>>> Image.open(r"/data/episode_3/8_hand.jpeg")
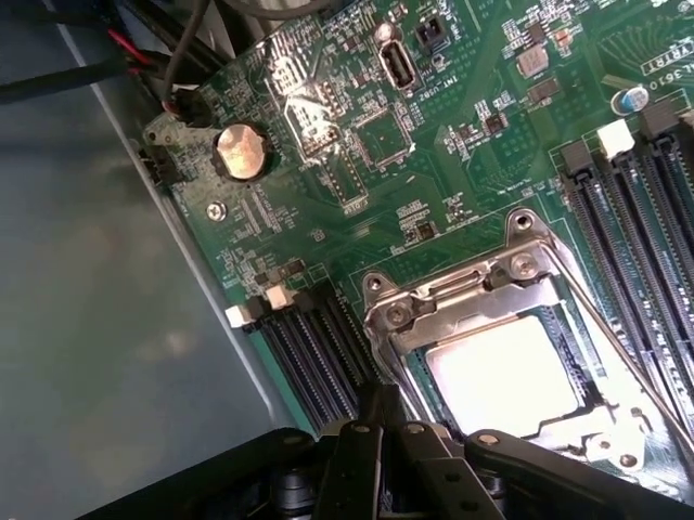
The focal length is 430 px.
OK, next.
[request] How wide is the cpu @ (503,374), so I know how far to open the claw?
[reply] Approximately 4 centimeters
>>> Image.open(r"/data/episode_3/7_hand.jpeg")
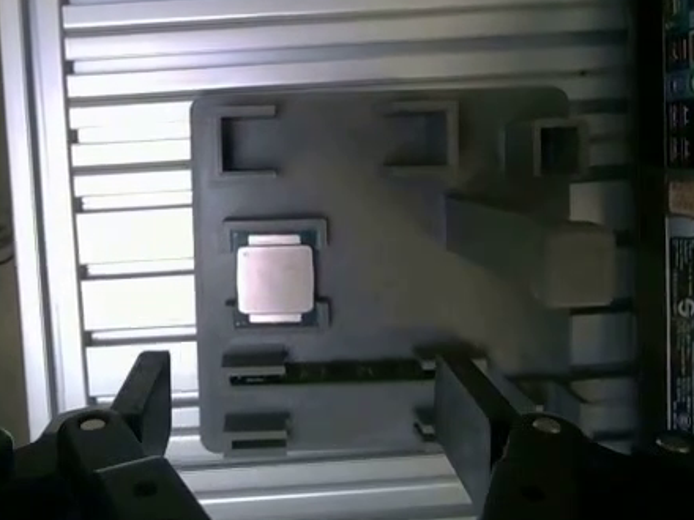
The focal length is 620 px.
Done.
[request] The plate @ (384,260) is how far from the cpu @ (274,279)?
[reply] Approximately 6 centimeters
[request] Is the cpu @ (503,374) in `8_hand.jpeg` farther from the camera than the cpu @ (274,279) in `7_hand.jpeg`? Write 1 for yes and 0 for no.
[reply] 0
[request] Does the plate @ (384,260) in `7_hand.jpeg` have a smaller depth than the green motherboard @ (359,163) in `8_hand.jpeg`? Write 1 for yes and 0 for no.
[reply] 0
